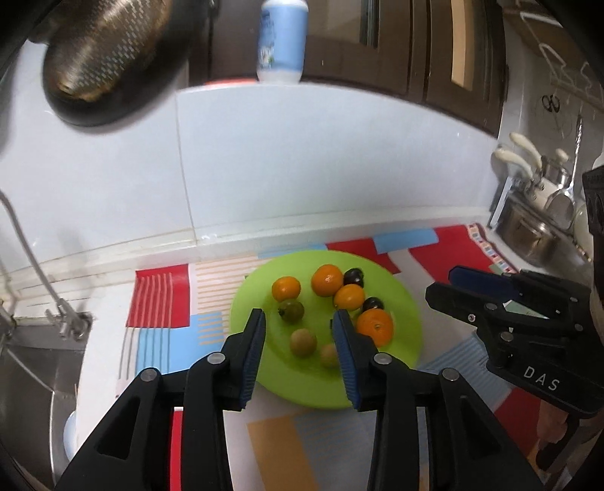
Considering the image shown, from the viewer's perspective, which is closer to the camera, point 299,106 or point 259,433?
point 259,433

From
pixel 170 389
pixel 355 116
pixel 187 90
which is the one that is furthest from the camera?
pixel 355 116

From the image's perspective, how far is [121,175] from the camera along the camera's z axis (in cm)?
21.4

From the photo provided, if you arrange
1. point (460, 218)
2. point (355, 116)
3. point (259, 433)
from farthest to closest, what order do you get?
1. point (460, 218)
2. point (355, 116)
3. point (259, 433)

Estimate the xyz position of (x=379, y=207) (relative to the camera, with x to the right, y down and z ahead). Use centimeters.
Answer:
(13.6, -8.3, 37.0)

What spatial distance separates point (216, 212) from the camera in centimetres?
29.3

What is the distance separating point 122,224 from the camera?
25.1 centimetres

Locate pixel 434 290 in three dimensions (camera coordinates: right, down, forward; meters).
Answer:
(0.086, 0.022, 0.129)

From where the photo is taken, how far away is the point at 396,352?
214mm

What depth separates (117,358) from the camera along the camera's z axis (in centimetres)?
18.1

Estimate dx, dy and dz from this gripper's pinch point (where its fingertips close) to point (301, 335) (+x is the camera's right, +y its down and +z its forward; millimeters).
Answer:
(2, 41, 83)

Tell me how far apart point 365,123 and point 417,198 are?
0.611 ft

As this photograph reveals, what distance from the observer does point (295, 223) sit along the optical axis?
0.338m

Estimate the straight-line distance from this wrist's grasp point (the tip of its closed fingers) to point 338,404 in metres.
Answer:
0.105

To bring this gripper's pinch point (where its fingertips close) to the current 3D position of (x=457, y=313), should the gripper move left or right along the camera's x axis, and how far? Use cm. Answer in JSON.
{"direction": "right", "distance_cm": 9.2}

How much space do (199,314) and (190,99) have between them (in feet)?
0.825

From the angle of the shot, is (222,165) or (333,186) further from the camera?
(333,186)

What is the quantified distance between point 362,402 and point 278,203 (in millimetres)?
281

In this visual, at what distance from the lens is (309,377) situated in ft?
0.643

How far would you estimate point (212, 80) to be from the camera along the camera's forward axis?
23.2 cm

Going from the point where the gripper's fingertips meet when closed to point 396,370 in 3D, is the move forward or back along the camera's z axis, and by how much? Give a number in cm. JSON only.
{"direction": "back", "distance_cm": 6.1}

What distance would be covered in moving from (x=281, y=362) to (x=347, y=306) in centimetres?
9.7

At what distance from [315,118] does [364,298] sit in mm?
229

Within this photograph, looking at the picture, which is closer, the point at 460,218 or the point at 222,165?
the point at 222,165

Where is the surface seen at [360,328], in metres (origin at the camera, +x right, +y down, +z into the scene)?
(0.061, 0.072, 0.219)

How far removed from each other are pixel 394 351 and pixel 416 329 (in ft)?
0.130

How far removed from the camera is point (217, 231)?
31.0cm
